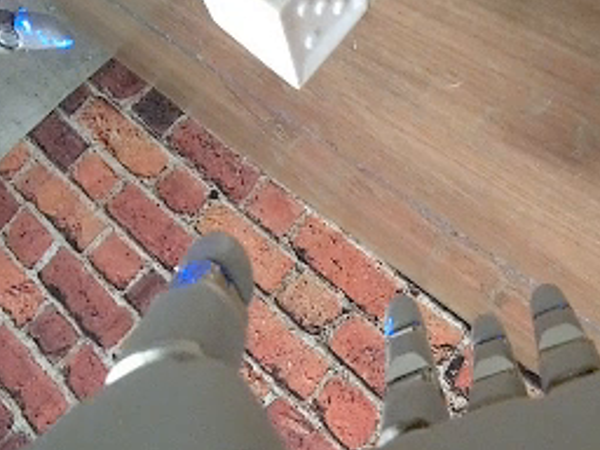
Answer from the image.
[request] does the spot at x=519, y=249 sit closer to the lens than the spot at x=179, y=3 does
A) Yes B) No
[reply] A
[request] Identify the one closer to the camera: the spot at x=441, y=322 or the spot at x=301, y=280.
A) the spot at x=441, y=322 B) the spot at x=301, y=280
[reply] A
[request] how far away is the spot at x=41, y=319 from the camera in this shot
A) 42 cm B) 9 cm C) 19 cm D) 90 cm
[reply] D
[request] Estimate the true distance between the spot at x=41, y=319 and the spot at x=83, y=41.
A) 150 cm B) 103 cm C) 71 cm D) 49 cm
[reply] D
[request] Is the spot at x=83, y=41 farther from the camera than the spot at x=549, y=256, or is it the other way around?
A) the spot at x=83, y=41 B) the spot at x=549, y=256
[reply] A
